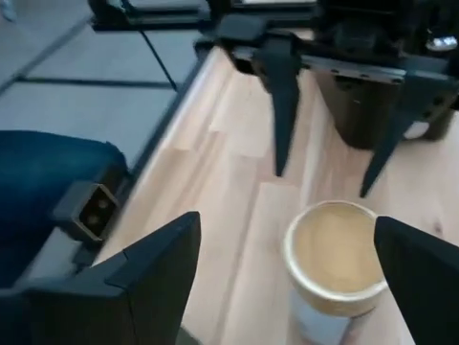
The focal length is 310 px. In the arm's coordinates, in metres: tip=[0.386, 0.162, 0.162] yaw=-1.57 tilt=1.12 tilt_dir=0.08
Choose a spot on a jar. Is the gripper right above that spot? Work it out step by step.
Jar: at (337, 259)
Going straight down, the gripper lands at: (298, 293)
Offset right in the image: about 0.021 m
Offset up in the image: about 0.017 m
Image right, in the arm's axes = (cos(yaw), sin(yaw)) = (cos(-1.57), sin(-1.57)) = (0.001, -1.000)
Image up, in the arm's axes = (-sin(yaw), cos(yaw)) = (1.000, 0.001)
Move = offset right * image right + offset up * image up = 0.021 * (0.001, -1.000) + 0.017 * (1.000, 0.001) = (0.017, -0.021) m
Target = tip + move = (0.386, 0.162) + (0.017, -0.021) = (0.403, 0.141) m
Distance to move = sqrt(0.017^2 + (-0.021)^2) = 0.027 m
Lined up (within 0.02 m)? 0.027 >= 0.02, so no
